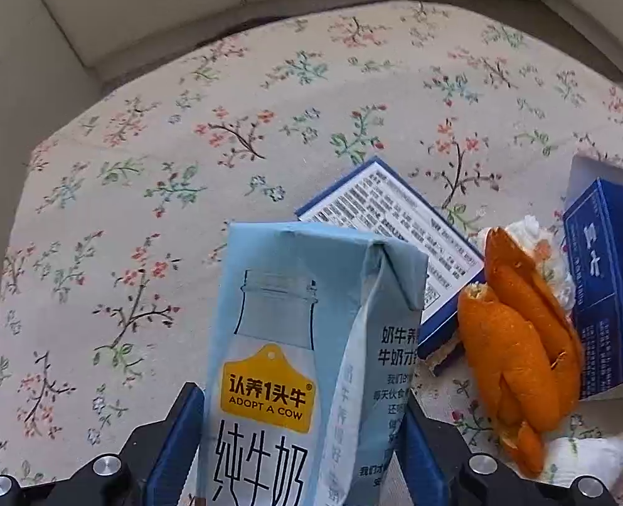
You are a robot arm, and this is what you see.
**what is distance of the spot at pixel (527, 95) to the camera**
Approx. 0.245m

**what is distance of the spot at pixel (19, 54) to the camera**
Approx. 0.459m

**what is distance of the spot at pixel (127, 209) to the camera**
Approx. 0.229m

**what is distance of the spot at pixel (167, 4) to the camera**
Approx. 0.663m

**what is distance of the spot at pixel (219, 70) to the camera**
Approx. 0.276m

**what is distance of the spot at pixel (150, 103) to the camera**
Approx. 0.276m

